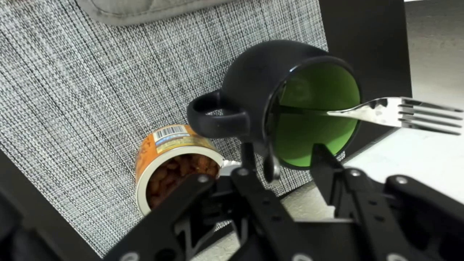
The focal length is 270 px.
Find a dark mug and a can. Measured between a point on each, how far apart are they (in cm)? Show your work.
Dark mug: at (285, 73), depth ≈ 17.2 cm
Can: at (174, 142), depth ≈ 22.5 cm
Difference in the image plane ≈ 9.6 cm
Depth difference = 22.5 - 17.2 = 5.3 cm
Distance = √(difference in the image plane² + depth difference²) = √(9.6² + 5.3²) = 11.0 cm
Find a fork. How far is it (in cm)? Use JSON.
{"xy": [393, 111], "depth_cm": 18.3}
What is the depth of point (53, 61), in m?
0.22
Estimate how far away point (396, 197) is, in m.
0.12
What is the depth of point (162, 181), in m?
0.25
